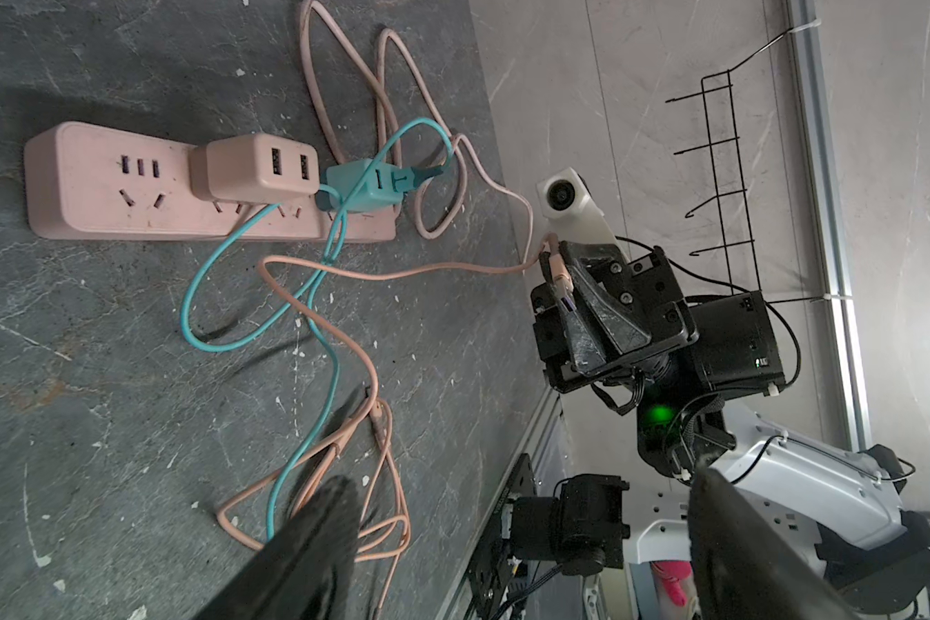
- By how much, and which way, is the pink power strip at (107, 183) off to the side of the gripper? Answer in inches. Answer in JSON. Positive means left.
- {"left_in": 7.0}
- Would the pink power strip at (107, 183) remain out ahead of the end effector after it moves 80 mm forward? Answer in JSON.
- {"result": true}
